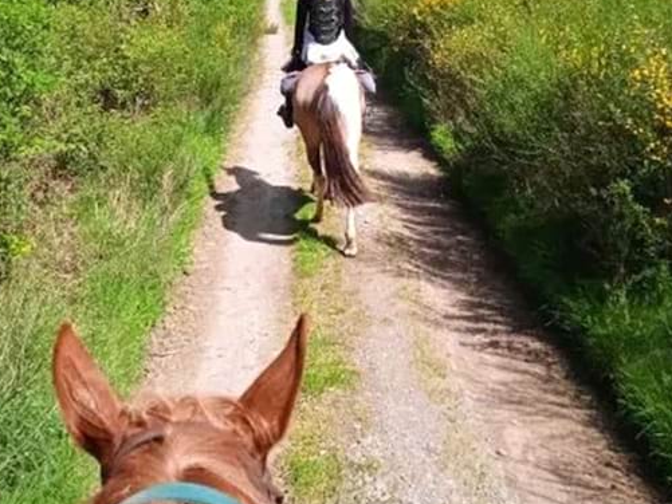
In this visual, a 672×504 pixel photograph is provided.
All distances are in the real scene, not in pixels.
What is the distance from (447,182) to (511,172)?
1854 mm

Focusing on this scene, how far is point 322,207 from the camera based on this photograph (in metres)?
10.00

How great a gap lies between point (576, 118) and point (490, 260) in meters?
1.72

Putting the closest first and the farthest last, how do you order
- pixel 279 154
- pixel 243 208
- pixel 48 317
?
1. pixel 48 317
2. pixel 243 208
3. pixel 279 154

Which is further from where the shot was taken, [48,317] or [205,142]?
[205,142]

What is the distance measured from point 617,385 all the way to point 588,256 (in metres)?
1.66

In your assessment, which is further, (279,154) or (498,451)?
(279,154)

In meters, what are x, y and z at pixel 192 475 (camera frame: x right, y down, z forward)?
(-0.25, 0.38, 1.75)

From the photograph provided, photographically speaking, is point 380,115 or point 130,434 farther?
point 380,115

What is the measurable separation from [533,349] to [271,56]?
14.3 metres

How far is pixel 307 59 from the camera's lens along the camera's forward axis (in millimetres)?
9945

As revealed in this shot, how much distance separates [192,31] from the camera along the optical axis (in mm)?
13513

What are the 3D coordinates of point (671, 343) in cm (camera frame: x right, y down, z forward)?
(211, 58, 649)

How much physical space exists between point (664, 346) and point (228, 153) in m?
7.24

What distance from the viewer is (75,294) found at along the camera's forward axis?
698 cm

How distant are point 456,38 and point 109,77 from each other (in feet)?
13.0

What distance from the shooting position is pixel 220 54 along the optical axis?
13.4 m

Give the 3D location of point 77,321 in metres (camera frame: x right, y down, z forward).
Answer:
(-1.66, 0.44, 6.55)

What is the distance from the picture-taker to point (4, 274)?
7.10m

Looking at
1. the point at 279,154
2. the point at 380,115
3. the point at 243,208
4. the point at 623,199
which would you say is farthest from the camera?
the point at 380,115

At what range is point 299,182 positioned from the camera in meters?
11.4

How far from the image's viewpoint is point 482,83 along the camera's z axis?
10.4 m

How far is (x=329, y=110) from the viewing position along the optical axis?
8957mm
